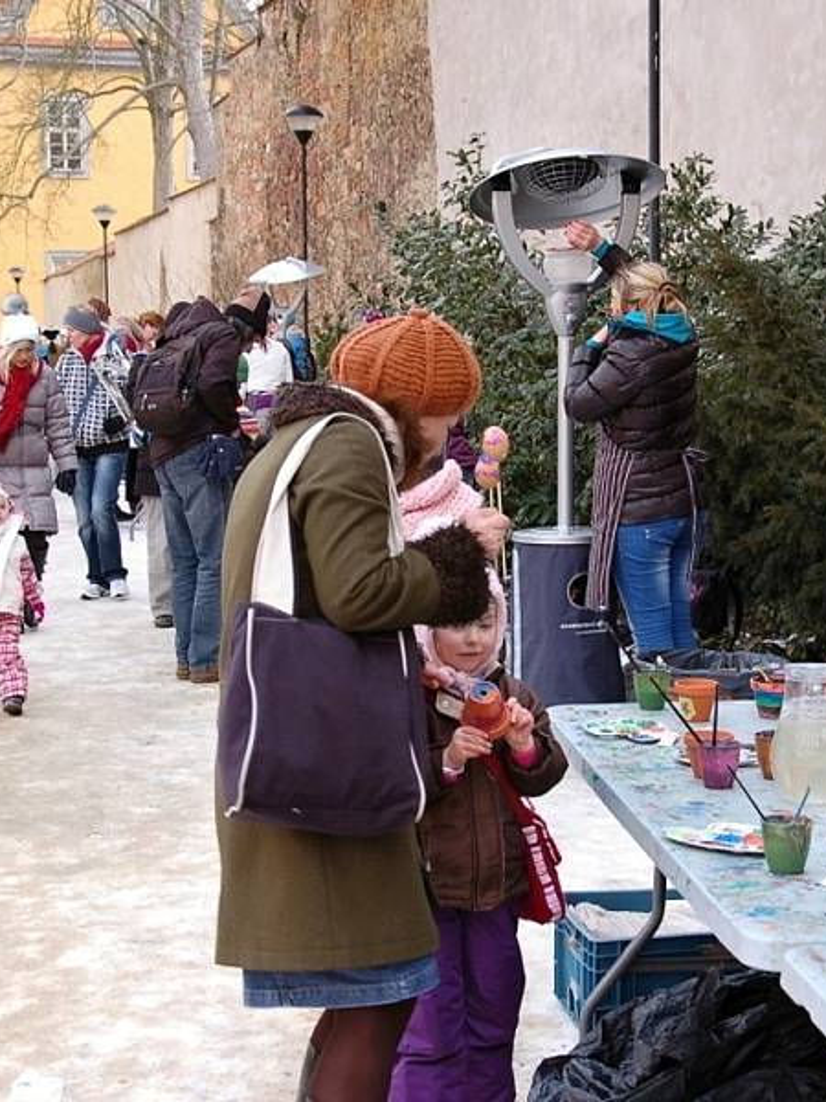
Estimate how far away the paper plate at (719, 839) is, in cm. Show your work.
Opposite edges: (663, 832), (762, 841)
Actual span ≈ 15.9 cm
Span in pixels = √((762 − 663)² + (841 − 832)²) = 99 px
Focal length ≈ 1770 px
Depth = focal length × actual span / span in pixels = 1770 × 15.9 / 99 = 284.3 cm
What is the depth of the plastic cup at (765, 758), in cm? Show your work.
Opposite edges: (765, 730), (765, 779)
Actual span ≈ 9.1 cm
Span in pixels = 779 − 730 = 49 px
Depth = focal length × actual span / span in pixels = 1770 × 9.1 / 49 = 328.7 cm
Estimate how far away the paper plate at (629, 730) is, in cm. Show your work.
Opposite edges: (583, 725), (676, 736)
Actual span ≈ 19.3 cm
Span in pixels = √((676 − 583)² + (736 − 725)²) = 94 px
Depth = focal length × actual span / span in pixels = 1770 × 19.3 / 94 = 363.4 cm
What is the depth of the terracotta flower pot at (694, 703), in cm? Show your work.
Opposite edges: (671, 699), (718, 699)
Actual span ≈ 9.6 cm
Span in pixels = 718 − 671 = 47 px
Depth = focal length × actual span / span in pixels = 1770 × 9.6 / 47 = 361.5 cm
